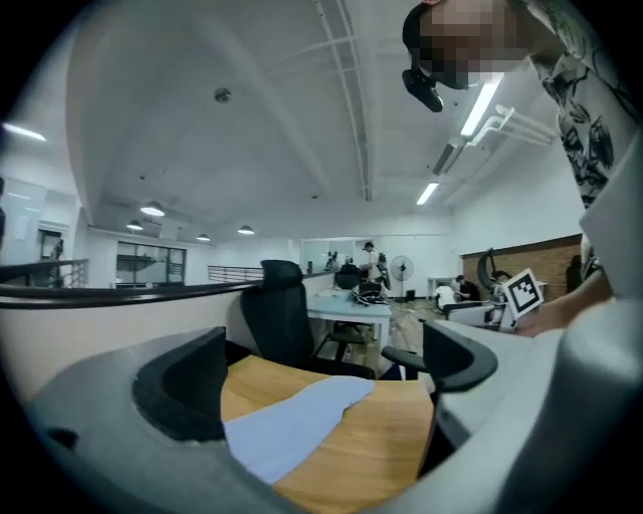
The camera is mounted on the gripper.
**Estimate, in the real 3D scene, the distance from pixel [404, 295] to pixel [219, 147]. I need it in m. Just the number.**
6.24

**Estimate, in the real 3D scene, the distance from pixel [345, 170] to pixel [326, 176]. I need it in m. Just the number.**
0.58

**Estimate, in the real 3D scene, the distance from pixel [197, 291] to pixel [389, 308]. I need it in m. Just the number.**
1.30

